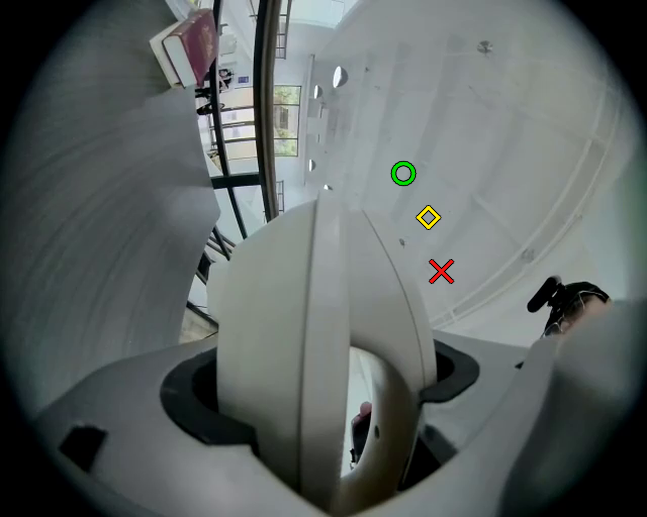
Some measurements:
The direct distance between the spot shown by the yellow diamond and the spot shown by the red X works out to 1.1 m.
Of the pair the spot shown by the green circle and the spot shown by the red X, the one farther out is the spot shown by the green circle.
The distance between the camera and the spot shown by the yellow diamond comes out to 2.7 m.
